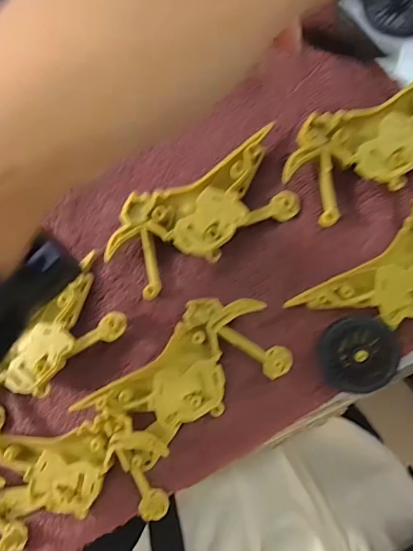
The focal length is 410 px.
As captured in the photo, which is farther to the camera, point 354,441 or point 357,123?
point 354,441

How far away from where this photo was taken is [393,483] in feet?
1.113

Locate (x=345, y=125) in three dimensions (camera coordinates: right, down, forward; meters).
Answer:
(0.069, -0.075, 0.205)

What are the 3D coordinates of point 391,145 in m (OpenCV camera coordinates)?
(0.092, -0.065, 0.205)

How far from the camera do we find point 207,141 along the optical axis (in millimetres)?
230

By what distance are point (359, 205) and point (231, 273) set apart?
0.245ft

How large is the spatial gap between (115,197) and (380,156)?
143mm

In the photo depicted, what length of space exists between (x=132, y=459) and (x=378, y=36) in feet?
0.844

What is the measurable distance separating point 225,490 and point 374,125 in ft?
0.933

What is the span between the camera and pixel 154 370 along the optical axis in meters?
0.208

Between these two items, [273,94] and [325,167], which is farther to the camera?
[273,94]

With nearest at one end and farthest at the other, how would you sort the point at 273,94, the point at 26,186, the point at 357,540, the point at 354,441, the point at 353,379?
1. the point at 26,186
2. the point at 353,379
3. the point at 273,94
4. the point at 357,540
5. the point at 354,441

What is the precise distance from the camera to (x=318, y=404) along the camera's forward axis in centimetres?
20.6

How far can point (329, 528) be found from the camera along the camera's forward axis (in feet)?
0.998

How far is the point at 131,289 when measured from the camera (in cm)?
22.4

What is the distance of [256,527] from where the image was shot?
0.302m

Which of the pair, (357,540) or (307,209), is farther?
(357,540)

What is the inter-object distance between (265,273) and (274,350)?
0.040 meters

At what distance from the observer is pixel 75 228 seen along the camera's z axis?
0.760ft

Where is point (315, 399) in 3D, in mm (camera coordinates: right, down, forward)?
(55, 62, 207)

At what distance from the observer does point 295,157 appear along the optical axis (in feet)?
0.665

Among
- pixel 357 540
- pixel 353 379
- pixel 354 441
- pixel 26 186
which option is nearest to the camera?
pixel 26 186

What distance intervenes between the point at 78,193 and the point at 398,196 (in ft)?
0.562
